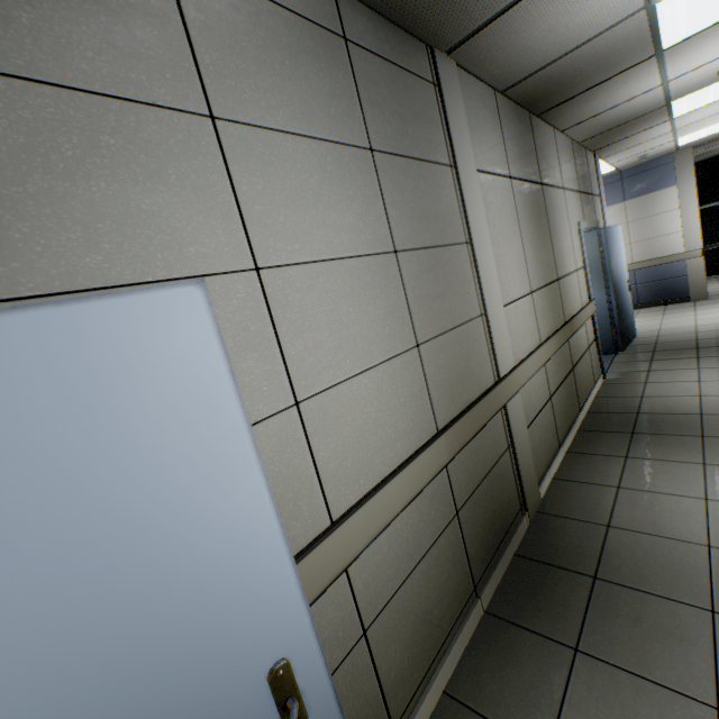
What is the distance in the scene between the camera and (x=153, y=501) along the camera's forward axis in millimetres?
761

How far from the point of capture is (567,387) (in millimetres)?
3832

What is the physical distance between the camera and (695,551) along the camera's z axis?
213 cm

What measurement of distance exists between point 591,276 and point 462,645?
19.2 ft

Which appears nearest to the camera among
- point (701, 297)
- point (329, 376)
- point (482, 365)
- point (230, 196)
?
point (230, 196)

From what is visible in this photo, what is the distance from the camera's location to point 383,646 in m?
1.51

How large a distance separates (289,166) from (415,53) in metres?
1.41

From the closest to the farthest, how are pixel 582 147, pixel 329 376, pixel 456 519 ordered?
1. pixel 329 376
2. pixel 456 519
3. pixel 582 147

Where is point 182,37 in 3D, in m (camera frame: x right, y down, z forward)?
(-0.54, -0.98, 1.10)

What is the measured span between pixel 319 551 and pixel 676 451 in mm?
3406

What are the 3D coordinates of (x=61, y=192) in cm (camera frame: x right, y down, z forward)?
(-71, -40, 85)

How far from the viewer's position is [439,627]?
1812mm

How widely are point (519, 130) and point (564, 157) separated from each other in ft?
5.50

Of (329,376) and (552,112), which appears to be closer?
(329,376)

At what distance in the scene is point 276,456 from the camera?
1.22 meters

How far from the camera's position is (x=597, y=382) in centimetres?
477

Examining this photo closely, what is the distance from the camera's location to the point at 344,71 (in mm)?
1627

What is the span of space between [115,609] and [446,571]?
1638mm

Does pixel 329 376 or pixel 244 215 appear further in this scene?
pixel 329 376

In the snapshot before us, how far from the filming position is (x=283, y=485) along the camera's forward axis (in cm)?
123

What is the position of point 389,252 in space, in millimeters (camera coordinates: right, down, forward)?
(146, -525, 1760)

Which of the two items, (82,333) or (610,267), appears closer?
(82,333)

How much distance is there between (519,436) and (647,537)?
3.10 ft
